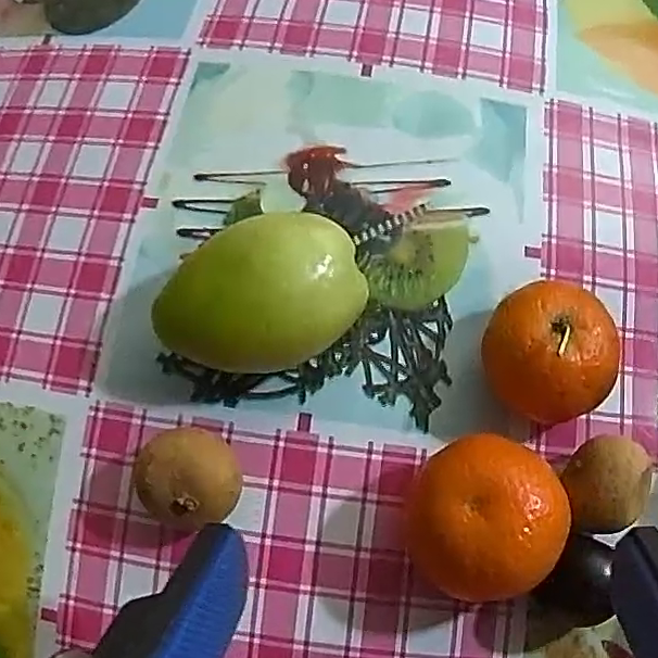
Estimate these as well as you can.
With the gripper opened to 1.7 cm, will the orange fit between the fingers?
no

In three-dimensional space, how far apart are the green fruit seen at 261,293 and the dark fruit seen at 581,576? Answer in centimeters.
10.3

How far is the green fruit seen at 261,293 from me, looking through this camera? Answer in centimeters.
15.2

